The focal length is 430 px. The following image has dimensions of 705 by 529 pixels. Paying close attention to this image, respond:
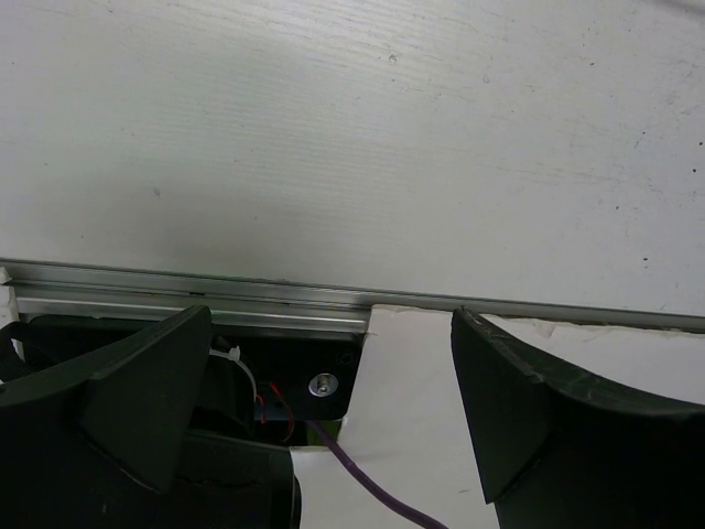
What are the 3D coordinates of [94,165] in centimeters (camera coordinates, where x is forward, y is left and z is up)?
(21.8, 12.7, 5.2)

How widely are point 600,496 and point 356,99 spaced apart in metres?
0.206

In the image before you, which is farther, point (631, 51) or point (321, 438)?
point (321, 438)

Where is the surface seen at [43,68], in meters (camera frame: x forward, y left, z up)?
(0.196, 0.138, 0.092)

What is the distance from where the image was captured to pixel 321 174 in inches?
9.47

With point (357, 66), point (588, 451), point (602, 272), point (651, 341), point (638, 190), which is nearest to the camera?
point (588, 451)

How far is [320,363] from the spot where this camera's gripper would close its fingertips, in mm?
148

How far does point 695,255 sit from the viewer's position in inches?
12.40

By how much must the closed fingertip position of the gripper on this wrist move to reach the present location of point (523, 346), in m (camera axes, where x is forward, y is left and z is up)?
(-0.045, -0.049, -0.002)

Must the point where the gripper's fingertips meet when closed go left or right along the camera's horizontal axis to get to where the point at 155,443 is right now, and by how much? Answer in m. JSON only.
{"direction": "left", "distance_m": 0.042}

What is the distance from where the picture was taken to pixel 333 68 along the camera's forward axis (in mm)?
218

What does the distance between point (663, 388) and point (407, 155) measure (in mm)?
320

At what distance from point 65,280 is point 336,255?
155 millimetres

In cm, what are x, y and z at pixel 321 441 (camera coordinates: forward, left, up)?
(32.8, 1.8, -13.1)

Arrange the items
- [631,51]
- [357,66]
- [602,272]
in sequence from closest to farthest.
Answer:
[357,66] < [631,51] < [602,272]

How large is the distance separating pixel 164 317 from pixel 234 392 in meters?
0.066

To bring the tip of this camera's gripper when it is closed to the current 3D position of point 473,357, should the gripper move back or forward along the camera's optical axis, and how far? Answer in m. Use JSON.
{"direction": "back", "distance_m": 0.026}

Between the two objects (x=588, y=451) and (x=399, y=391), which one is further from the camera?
(x=399, y=391)

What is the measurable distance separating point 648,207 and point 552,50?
0.439ft

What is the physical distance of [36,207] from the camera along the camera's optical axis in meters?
0.221

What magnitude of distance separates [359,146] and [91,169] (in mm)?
139

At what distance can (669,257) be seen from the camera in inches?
12.32

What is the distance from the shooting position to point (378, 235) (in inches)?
10.36

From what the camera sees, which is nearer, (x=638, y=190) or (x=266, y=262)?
(x=266, y=262)

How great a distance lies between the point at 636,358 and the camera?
0.348 m

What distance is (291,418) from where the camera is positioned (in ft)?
1.003

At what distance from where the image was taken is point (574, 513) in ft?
0.241
